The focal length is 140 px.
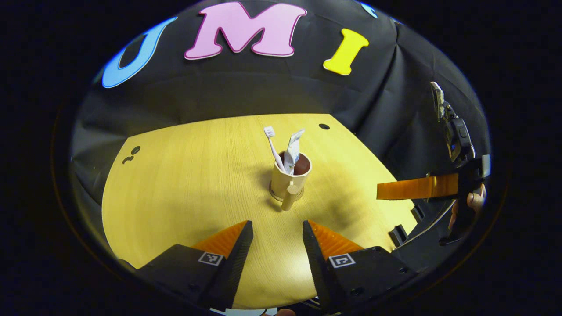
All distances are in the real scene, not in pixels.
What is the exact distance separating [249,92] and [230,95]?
0.065 metres

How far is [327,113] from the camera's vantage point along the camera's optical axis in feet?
1.909

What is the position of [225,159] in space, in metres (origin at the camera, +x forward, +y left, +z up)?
(0.348, 0.146, 0.006)

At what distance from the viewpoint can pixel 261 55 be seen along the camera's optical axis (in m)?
0.301

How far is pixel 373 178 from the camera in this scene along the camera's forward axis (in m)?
0.382

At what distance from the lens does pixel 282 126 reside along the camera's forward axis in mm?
482

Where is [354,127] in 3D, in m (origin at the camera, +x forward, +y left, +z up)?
(0.632, -0.378, 0.203)

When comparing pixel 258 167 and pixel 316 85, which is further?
pixel 316 85

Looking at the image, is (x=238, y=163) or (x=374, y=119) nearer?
(x=238, y=163)

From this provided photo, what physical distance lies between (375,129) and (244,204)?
64.4 cm

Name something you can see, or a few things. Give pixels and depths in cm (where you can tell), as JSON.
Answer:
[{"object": "white toothbrush", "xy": [272, 145]}, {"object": "toothpaste tube", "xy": [293, 148]}, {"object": "thin round coaster", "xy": [273, 195], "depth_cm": 29.9}, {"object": "wooden table", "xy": [184, 193], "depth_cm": 26.5}, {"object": "beige cup", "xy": [288, 179], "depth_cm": 24.4}]

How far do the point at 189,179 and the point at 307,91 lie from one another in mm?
512

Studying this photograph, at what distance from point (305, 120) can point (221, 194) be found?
1.441 ft

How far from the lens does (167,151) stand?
1.094ft

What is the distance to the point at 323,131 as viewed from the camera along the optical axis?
0.507 m

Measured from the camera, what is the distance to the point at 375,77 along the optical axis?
0.310 meters

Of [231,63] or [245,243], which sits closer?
[245,243]

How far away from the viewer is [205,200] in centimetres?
26.7
